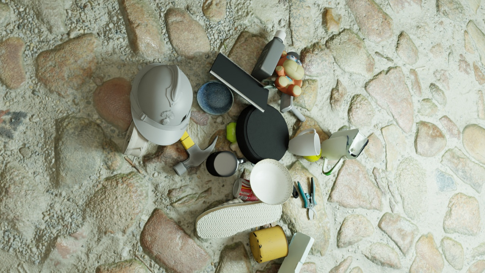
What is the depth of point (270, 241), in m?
1.05
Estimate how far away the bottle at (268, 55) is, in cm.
115.3
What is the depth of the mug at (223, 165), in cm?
106.8
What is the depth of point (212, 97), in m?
1.05
